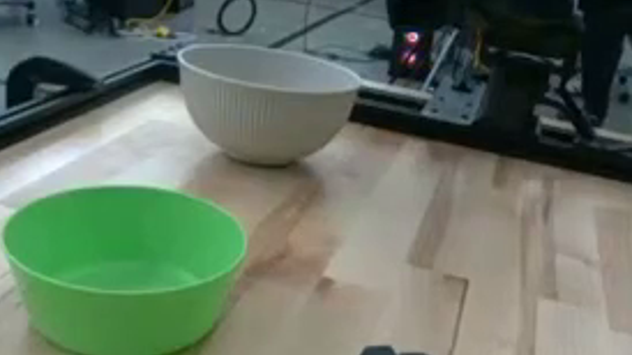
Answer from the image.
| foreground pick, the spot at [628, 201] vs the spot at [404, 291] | spot at [404, 291] |
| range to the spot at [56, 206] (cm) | 39 |
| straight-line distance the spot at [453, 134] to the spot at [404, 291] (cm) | 33 |
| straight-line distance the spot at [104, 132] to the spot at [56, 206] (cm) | 25 |
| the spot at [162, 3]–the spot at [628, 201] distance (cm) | 363 |
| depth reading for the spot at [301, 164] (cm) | 63 |
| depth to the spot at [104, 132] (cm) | 63 |
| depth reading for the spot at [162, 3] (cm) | 401 |
